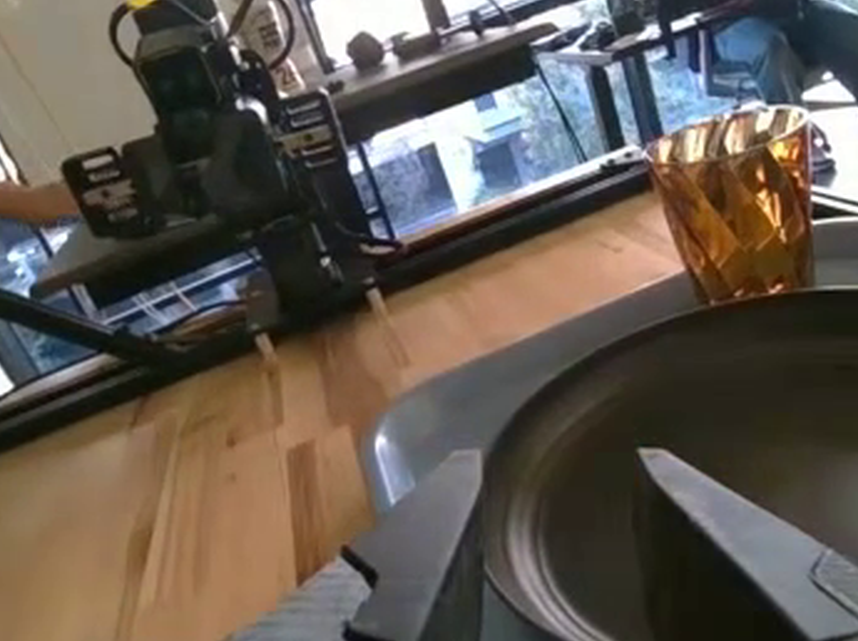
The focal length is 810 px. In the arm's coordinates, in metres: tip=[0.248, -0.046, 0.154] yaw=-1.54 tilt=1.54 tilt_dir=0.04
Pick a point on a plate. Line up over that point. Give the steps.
Plate: at (824, 480)
Spot straight below the gripper: below the picture
Offset right in the picture: about 0.087 m
Offset up in the picture: about 0.192 m
Picture right, in the arm's axes = (cos(yaw), sin(yaw)) = (cos(-1.54), sin(-1.54)) = (0.031, -1.000)
Picture up, in the arm's axes = (-sin(yaw), cos(yaw)) = (1.000, 0.031)
Move = offset right * picture right + offset up * picture up = 0.087 * (0.031, -1.000) + 0.192 * (1.000, 0.031) = (0.195, -0.081) m
New position = tip + move = (0.248, -0.046) + (0.195, -0.081) = (0.443, -0.127) m
Distance to move = sqrt(0.195^2 + (-0.081)^2) = 0.211 m
Already lined up (within 0.02 m)? 0.211 >= 0.02, so no
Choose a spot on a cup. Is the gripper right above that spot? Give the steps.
Cup: at (737, 200)
Spot straight below the gripper: below the picture
Offset right in the picture: about 0.112 m
Offset up in the picture: about 0.357 m
Picture right, in the arm's axes = (cos(yaw), sin(yaw)) = (cos(-1.54), sin(-1.54)) = (0.031, -1.000)
Picture up, in the arm's axes = (-sin(yaw), cos(yaw)) = (1.000, 0.031)
Move = offset right * picture right + offset up * picture up = 0.112 * (0.031, -1.000) + 0.357 * (1.000, 0.031) = (0.360, -0.101) m
New position = tip + move = (0.248, -0.046) + (0.360, -0.101) = (0.608, -0.147) m
Distance to move = sqrt(0.360^2 + (-0.101)^2) = 0.374 m
Lined up (within 0.02 m)? 0.374 >= 0.02, so no
